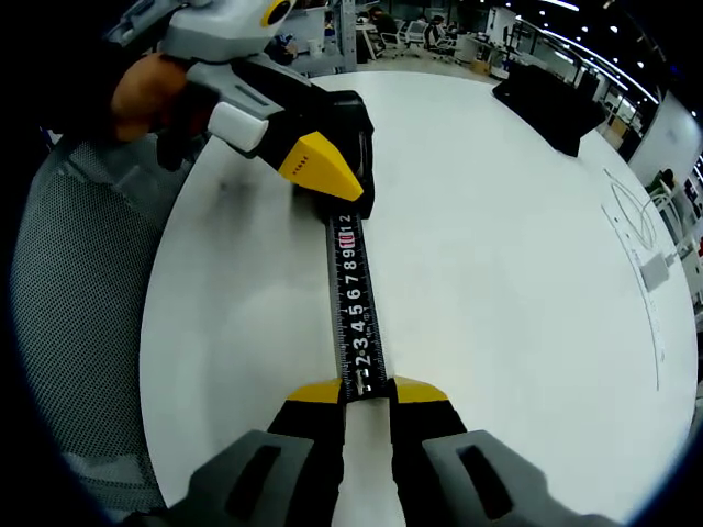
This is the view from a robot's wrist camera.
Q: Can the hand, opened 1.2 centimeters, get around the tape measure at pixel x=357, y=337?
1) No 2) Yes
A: 1
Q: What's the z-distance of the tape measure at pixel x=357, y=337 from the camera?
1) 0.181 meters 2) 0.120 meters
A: 2
